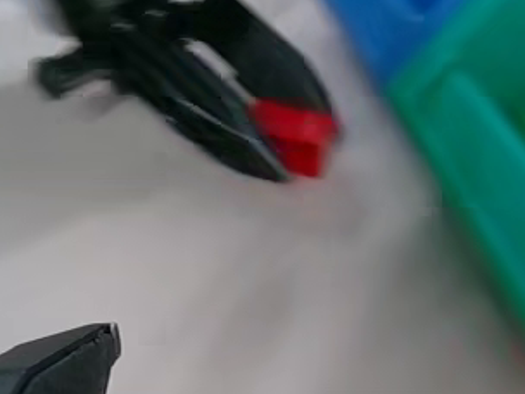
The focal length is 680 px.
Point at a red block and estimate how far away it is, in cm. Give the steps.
Pixel: (303, 135)
Edge pixels: (285, 166), (298, 109)
Apparent size = √((298 − 285)² + (166 − 109)²) = 58 px
Physical size ≈ 2.2 cm
Depth = focal length × physical size ÷ apparent size = 680 × 2.2 ÷ 58 = 25.8 cm
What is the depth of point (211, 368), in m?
0.207
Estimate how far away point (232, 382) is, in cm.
20.4
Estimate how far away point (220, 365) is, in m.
0.208
